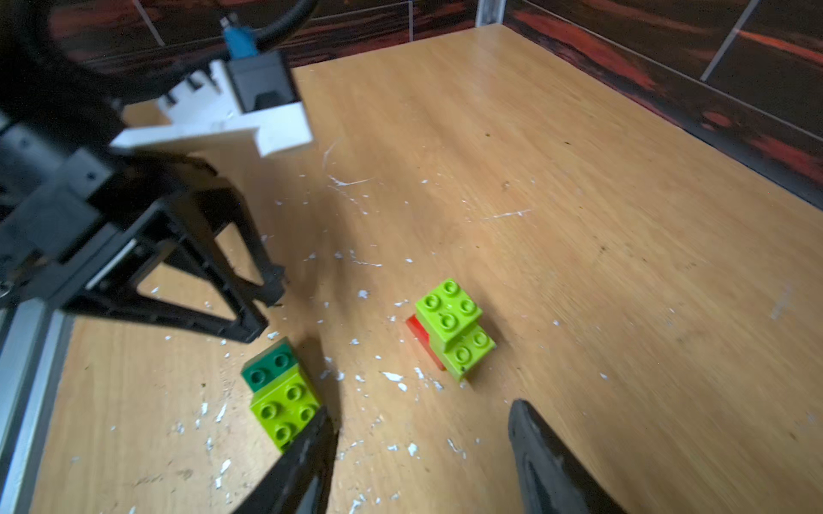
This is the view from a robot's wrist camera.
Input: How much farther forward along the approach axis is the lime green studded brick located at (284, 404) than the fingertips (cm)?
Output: 5.9
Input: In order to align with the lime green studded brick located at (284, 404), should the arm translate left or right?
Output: left
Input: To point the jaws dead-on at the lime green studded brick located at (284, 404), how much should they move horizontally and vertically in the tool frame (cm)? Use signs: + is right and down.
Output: -8.5, 7.2
